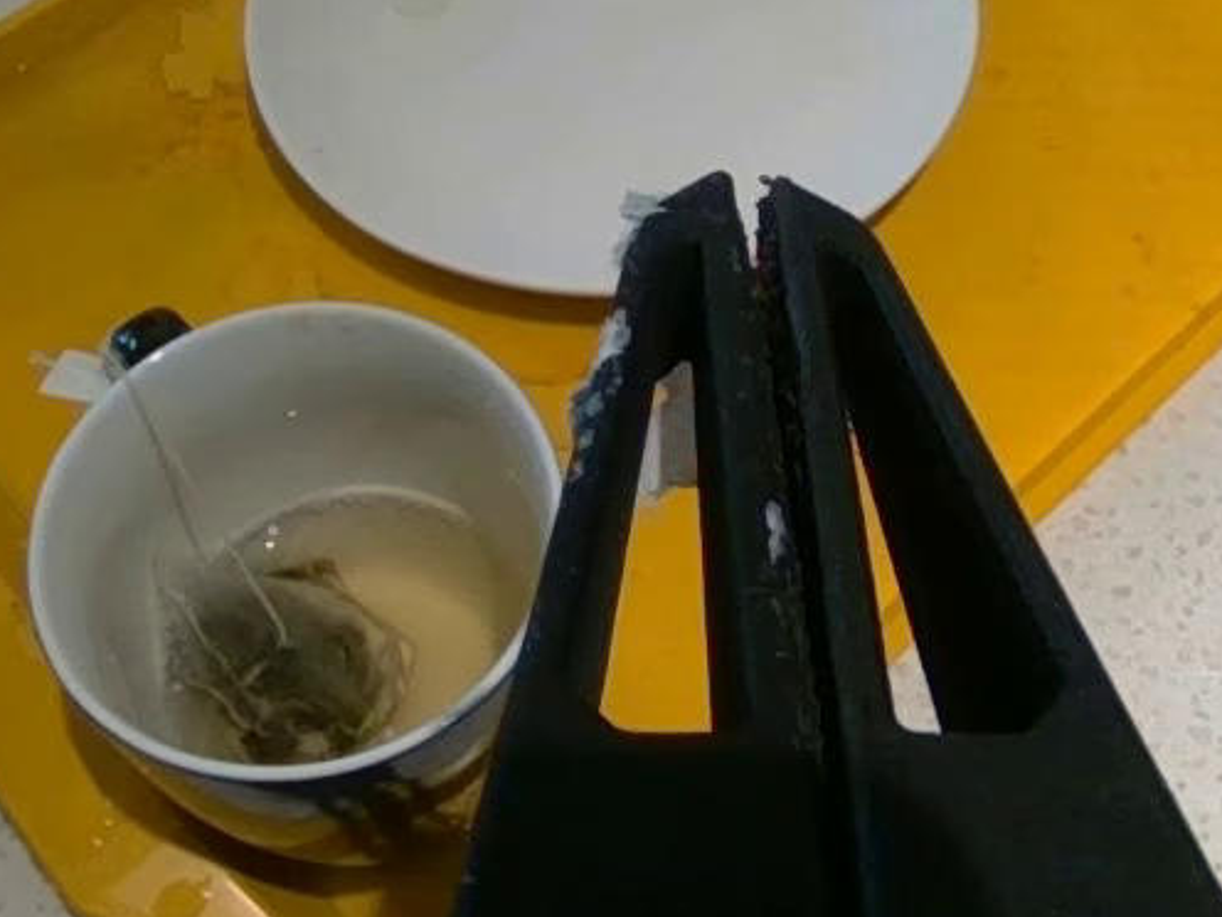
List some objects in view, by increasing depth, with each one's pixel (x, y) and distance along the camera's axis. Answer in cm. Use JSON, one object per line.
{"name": "white mug", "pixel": [262, 412], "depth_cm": 31.3}
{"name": "tea bag", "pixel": [274, 664], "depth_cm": 32.4}

